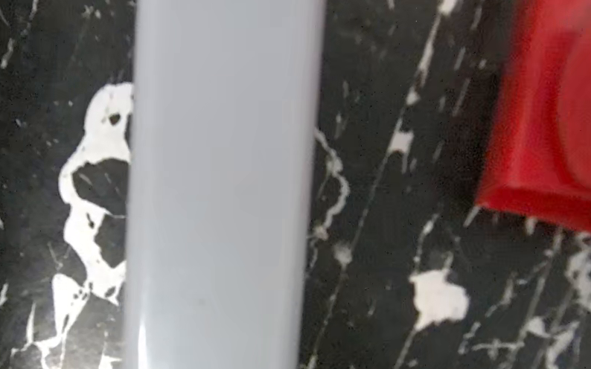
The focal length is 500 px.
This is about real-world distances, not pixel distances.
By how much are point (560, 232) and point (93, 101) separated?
0.320 ft

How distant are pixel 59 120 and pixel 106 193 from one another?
19mm

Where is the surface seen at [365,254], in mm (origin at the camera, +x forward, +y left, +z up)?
(104, -13, -14)

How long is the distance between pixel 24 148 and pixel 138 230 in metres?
0.054

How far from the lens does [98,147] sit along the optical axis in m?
0.106

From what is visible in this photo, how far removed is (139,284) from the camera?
0.226 feet

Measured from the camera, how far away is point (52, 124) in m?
0.106

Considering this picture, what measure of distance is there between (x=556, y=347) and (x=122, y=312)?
87 millimetres

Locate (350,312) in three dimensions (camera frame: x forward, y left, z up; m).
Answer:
(0.102, -0.010, -0.025)

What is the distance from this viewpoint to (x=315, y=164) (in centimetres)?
10.6

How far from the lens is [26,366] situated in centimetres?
10.0

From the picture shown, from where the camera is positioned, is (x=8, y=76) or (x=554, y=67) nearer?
(x=554, y=67)

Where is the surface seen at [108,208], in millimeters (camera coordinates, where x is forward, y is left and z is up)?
(104, 41, -5)

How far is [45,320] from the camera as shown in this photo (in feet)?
0.332

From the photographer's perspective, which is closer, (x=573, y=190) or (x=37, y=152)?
(x=573, y=190)

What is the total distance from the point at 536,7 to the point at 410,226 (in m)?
0.039

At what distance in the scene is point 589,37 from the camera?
84mm

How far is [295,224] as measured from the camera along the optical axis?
7.0 cm

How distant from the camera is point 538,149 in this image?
0.276ft

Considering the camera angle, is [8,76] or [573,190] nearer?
[573,190]

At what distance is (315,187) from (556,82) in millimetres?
43
